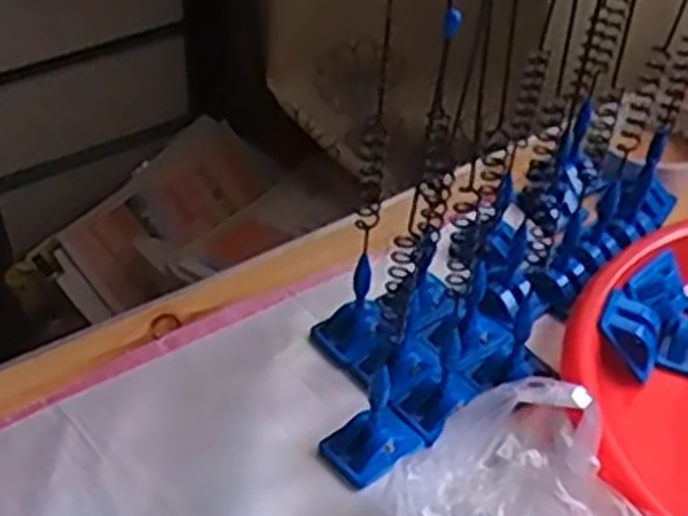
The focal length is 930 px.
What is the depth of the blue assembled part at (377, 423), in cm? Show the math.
Edges: (386, 366), (357, 490)
Real size: about 6.1 cm
Size in pixels = sqrt((386 - 357)^2 + (490 - 366)^2) = 127 px
Depth = focal length * real size / size in pixels = 930 * 6.1 / 127 = 44.7 cm
